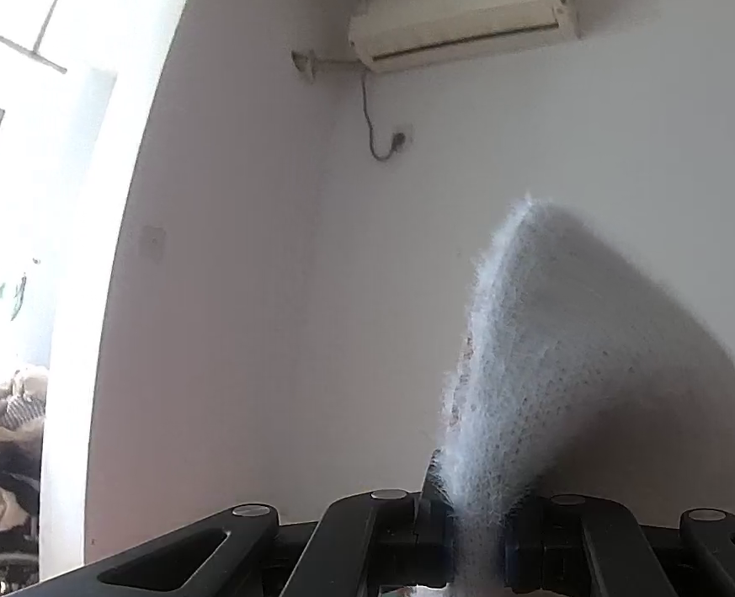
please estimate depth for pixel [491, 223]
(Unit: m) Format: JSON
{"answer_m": 1.831}
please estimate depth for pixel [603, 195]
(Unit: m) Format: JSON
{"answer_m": 1.641}
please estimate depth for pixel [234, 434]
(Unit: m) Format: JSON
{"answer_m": 1.831}
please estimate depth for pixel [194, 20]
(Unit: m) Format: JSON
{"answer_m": 1.733}
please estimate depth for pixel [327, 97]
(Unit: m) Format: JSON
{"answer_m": 2.250}
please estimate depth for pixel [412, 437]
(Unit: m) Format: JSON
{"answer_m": 1.810}
